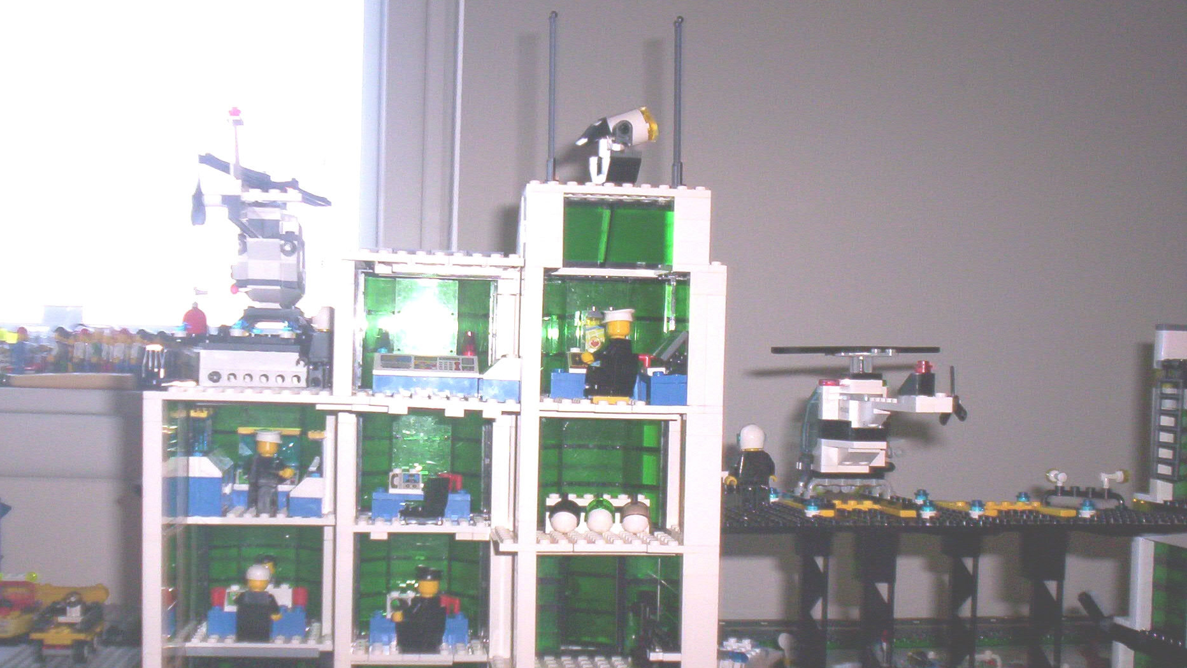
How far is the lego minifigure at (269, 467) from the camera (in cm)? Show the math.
Opposite edges: (279, 430), (263, 515)
Actual size ≈ 4.2 cm
Size in pixels = √((279 − 263)² + (515 − 430)²) = 86 px
Focal length ≈ 1410 px
Distance from the camera = focal length × actual size ÷ size in pixels = 1410 × 4.2 ÷ 86 = 68.9 cm
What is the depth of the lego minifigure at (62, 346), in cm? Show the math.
Opposite edges: (62, 326), (61, 373)
Actual size ≈ 4.2 cm
Size in pixels = √((62 − 61)² + (373 − 326)²) = 47 px
Distance from the camera = focal length × actual size ÷ size in pixels = 1410 × 4.2 ÷ 47 = 126.0 cm
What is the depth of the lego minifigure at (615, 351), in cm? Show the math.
Opposite edges: (615, 309), (611, 396)
Actual size ≈ 3.9 cm
Size in pixels = √((615 − 611)² + (396 − 309)²) = 87 px
Distance from the camera = focal length × actual size ÷ size in pixels = 1410 × 3.9 ÷ 87 = 63.2 cm
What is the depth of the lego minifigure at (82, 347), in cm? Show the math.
Opposite edges: (82, 327), (81, 372)
Actual size ≈ 4.0 cm
Size in pixels = √((82 − 81)² + (372 − 327)²) = 45 px
Distance from the camera = focal length × actual size ÷ size in pixels = 1410 × 4.0 ÷ 45 = 125.3 cm
